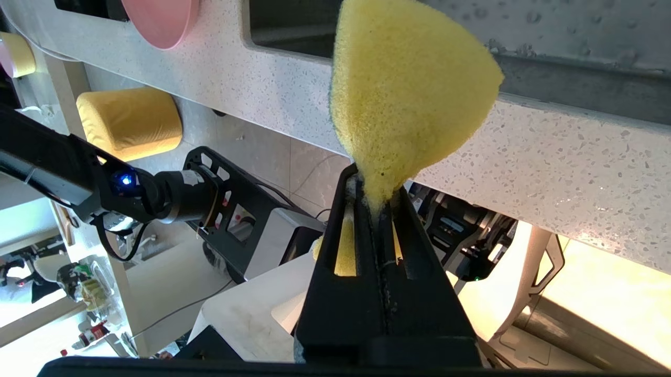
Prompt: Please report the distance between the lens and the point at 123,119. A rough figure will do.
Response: About 196 cm

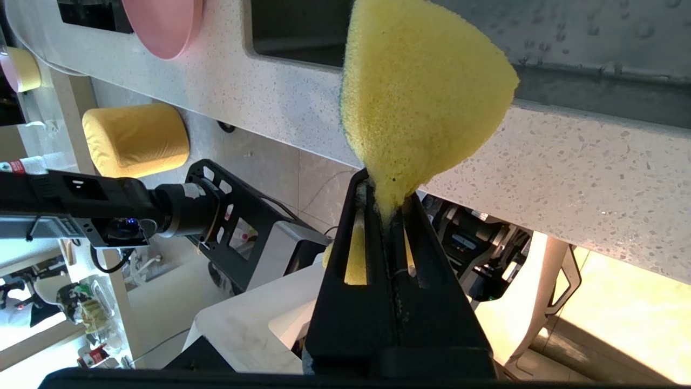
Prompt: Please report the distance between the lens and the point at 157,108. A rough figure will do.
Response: About 216 cm

